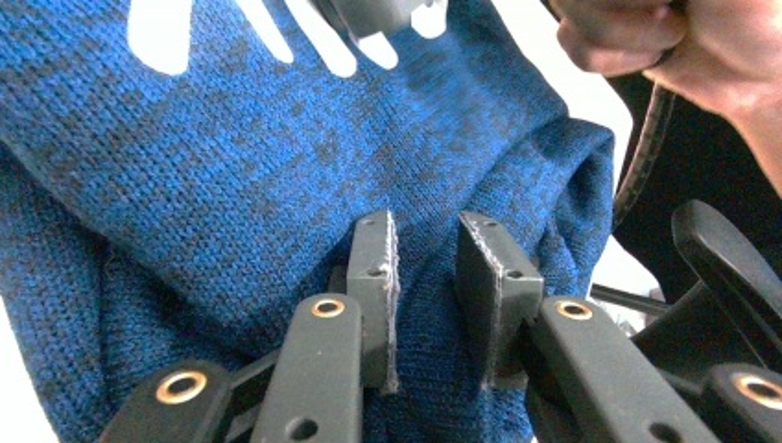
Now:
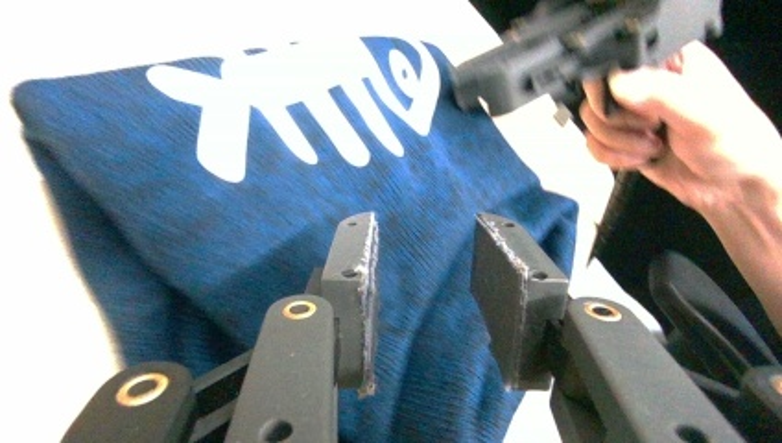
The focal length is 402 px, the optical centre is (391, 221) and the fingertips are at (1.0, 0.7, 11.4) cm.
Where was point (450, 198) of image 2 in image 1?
[463, 127]
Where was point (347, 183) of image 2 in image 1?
[332, 100]
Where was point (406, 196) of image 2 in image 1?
[405, 123]
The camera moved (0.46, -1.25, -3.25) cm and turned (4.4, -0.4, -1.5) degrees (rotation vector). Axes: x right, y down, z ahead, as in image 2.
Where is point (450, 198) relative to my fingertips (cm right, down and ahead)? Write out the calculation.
Match in image 1: (463, 127)
Lens distortion: small
Corrected for the turn = (463, 127) rotated by (-4.4, 0.4, 1.5) degrees = (467, 161)
Disparity in y = 161 - 198 = -37 px
Pixels from centre = 161 - 221 = -60 px
Depth = (focal length · move down - pixels from centre · move ahead) / disparity = (402 · (-1.25) - (-60) · (-3.25)) / (-37) = (-502.5 - 195) / (-37) = -697.5 / (-37) = 18.9 cm
Right of the camera = (x - centre x) · depth / focal length = (450 - 391) · 18.9 / 402 = 2.8 cm
Down from the camera = (y - centre y) · depth / focal length = (198 - 221) · 18.9 / 402 = -1.1 cm
From the fingertips = (right, down, depth) - fingertips = (2.8, -1.1, 18.9) - (1.0, 0.7, 11.4) = (1.8, -1.8, 7.5) cm
Between the fingers? no
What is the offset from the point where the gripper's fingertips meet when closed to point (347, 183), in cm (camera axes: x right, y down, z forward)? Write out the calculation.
Match in image 1: (332, 100)
Lens distortion: small
Corrected for the turn = (332, 100) rotated by (-4.4, 0.4, 1.5) degrees = (339, 132)
Disparity in y = 132 - 183 = -51 px
Pixels from centre = 132 - 221 = -89 px
Depth = (focal length · move down - pixels from centre · move ahead) / disparity = (402 · (-1.25) - (-89) · (-3.25)) / (-51) = (-502.5 - 289.25) / (-51) = -791.75 / (-51) = 15.5 cm
Right of the camera = (x - centre x) · depth / focal length = (347 - 391) · 15.5 / 402 = -1.7 cm
Down from the camera = (y - centre y) · depth / focal length = (183 - 221) · 15.5 / 402 = -1.5 cm
From the fingertips = (right, down, depth) - fingertips = (-1.7, -1.5, 15.5) - (1.0, 0.7, 11.4) = (-2.7, -2.2, 4.1) cm
Between the fingers? no
